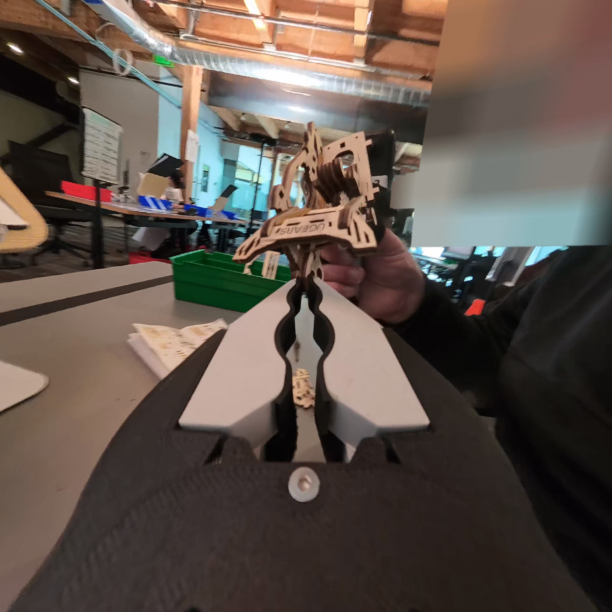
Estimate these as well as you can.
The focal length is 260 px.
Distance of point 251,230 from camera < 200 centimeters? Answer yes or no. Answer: no
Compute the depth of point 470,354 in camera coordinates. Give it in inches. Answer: 12.1
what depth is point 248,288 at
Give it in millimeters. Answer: 617
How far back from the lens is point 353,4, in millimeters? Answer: 3006
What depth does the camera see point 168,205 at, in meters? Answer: 2.931
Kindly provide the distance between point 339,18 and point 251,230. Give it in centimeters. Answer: 290.2
